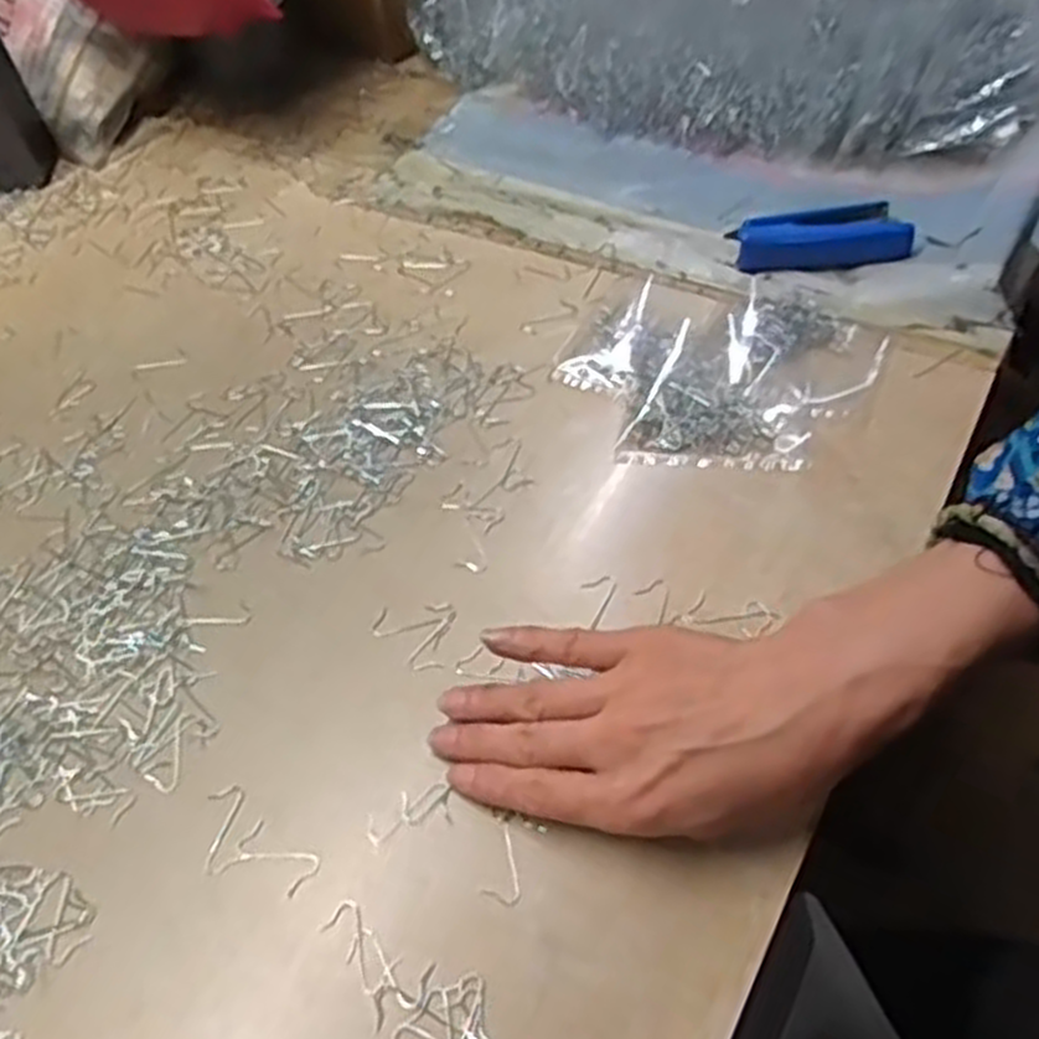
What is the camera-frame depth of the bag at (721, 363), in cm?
54.4
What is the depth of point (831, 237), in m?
0.59
